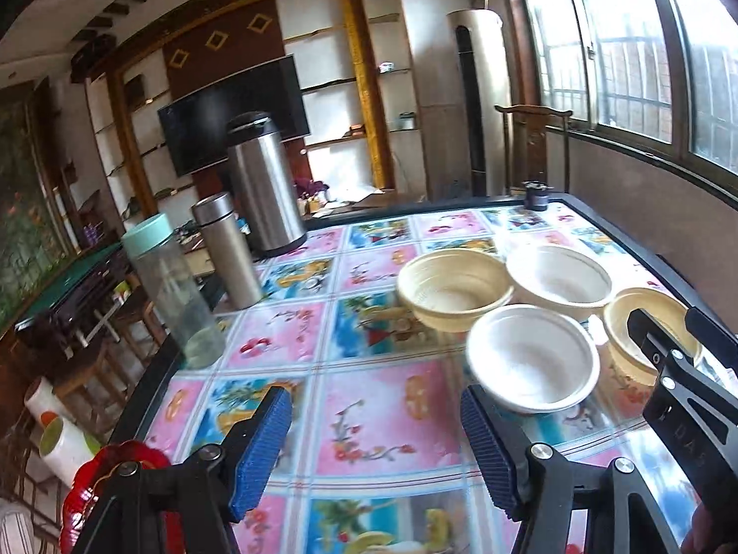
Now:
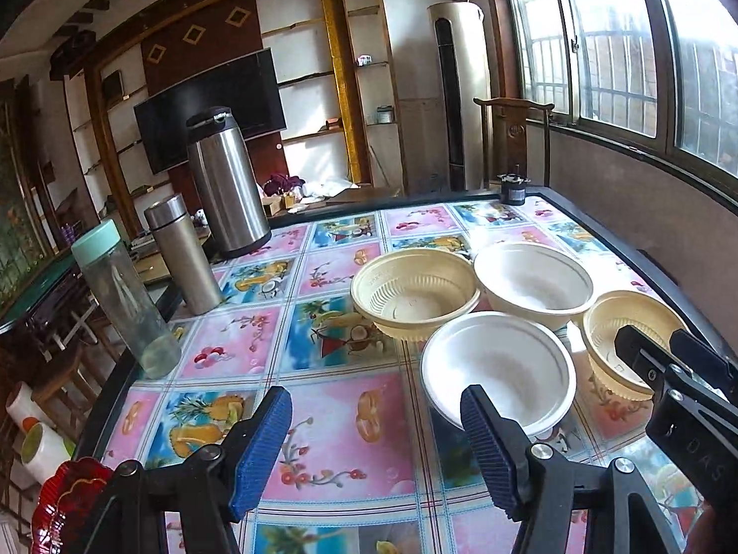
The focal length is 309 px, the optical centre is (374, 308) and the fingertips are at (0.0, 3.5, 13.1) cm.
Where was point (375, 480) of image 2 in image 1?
[424, 454]
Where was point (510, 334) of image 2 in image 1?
[541, 325]
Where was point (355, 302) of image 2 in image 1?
[400, 297]
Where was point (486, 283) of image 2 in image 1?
[518, 281]
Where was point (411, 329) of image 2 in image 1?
[453, 320]
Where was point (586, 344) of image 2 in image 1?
[608, 334]
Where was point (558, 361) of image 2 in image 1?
[583, 349]
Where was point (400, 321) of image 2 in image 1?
[443, 313]
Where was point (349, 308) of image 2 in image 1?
[391, 303]
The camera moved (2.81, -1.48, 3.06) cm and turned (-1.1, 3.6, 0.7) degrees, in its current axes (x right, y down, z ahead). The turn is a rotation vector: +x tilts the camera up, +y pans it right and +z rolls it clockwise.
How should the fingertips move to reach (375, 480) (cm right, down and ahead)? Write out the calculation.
In image 1: (424, 454)
Lens distortion: too large to triangulate
Estimated depth ≈ 21.3 cm
Right of the camera ≈ 0.1 cm
Down from the camera ≈ 13.3 cm
From the fingertips = (right, down, depth) - fingertips = (0.1, 13.3, 21.3) - (0.0, 3.5, 13.1) = (0.1, 9.8, 8.2) cm
Between the fingers? no
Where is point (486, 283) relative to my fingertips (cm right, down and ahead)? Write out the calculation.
In image 1: (518, 281)
Lens distortion: too large to triangulate
Estimated depth ≈ 29.7 cm
Right of the camera ≈ 11.4 cm
Down from the camera ≈ -2.5 cm
From the fingertips = (right, down, depth) - fingertips = (11.4, -2.5, 29.7) - (0.0, 3.5, 13.1) = (11.4, -6.0, 16.6) cm
Between the fingers? no
